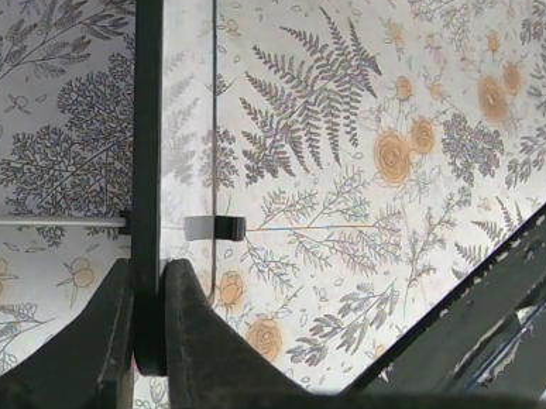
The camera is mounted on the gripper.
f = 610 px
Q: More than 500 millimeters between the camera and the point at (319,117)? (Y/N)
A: N
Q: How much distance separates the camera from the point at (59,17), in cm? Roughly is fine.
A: 30 centimeters
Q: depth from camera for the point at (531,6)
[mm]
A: 616 millimeters
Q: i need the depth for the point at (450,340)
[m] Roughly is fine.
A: 0.48 meters
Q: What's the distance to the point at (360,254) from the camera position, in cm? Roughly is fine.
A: 43 centimeters
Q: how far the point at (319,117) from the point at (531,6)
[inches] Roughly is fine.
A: 12 inches
